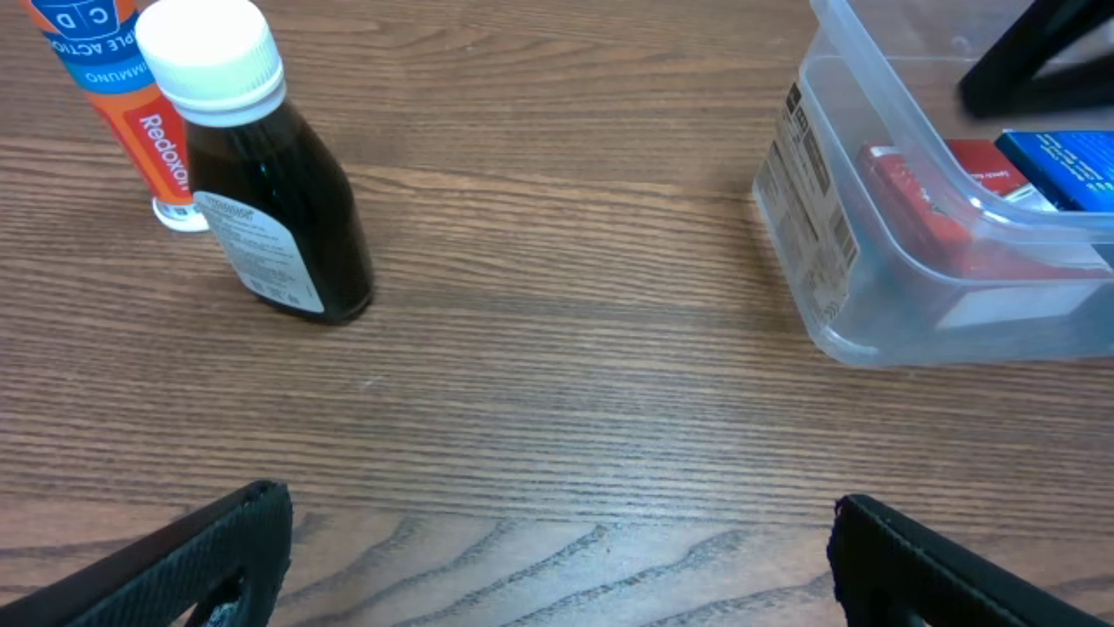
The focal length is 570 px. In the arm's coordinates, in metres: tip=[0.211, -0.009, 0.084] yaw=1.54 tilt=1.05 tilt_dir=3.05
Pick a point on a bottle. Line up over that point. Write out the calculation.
Bottle: at (268, 183)
Spot straight below the gripper: (522, 597)
Error right in the picture ≈ -0.082 m
Error up in the picture ≈ 0.098 m
Picture right, in the arm's axes = (cos(yaw), sin(yaw)) = (cos(1.54), sin(1.54)) = (0.031, 1.000)
Picture up, in the arm's axes = (-sin(yaw), cos(yaw)) = (-1.000, 0.031)
Move = error right × picture right + error up × picture up = -0.082 × (0.031, 1.000) + 0.098 × (-1.000, 0.031) = (-0.101, -0.079) m
Goal = tip + move = (0.211, -0.009) + (-0.101, -0.079) = (0.110, -0.088) m
Length of the move = √((-0.101)² + (-0.079)²) = 0.128 m
Lined up already (within 0.02 m)? 0.128 ≥ 0.02, so no
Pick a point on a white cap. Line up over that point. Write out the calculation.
White cap: at (206, 42)
Spot straight below the gripper: (522, 597)
Error right in the picture ≈ -0.088 m
Error up in the picture ≈ 0.105 m
Picture right, in the arm's axes = (cos(yaw), sin(yaw)) = (cos(1.54), sin(1.54)) = (0.031, 1.000)
Picture up, in the arm's axes = (-sin(yaw), cos(yaw)) = (-1.000, 0.031)
Move = error right × picture right + error up × picture up = -0.088 × (0.031, 1.000) + 0.105 × (-1.000, 0.031) = (-0.108, -0.085) m
Goal = tip + move = (0.211, -0.009) + (-0.108, -0.085) = (0.103, -0.094) m
Length of the move = √((-0.108)² + (-0.085)²) = 0.137 m
Lined up already (within 0.02 m)? 0.137 ≥ 0.02, so no
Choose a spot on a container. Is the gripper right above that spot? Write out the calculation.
Container: at (1003, 298)
Spot straight below the gripper: (522, 597)
Error right in the picture ≈ 0.153 m
Error up in the picture ≈ 0.087 m
Picture right, in the arm's axes = (cos(yaw), sin(yaw)) = (cos(1.54), sin(1.54)) = (0.031, 1.000)
Picture up, in the arm's axes = (-sin(yaw), cos(yaw)) = (-1.000, 0.031)
Move = error right × picture right + error up × picture up = 0.153 × (0.031, 1.000) + 0.087 × (-1.000, 0.031) = (-0.082, 0.156) m
Goal = tip + move = (0.211, -0.009) + (-0.082, 0.156) = (0.129, 0.147) m
Length of the move = √((-0.082)² + 0.156²) = 0.176 m
Lined up (within 0.02 m)? 0.176 ≥ 0.02, so no
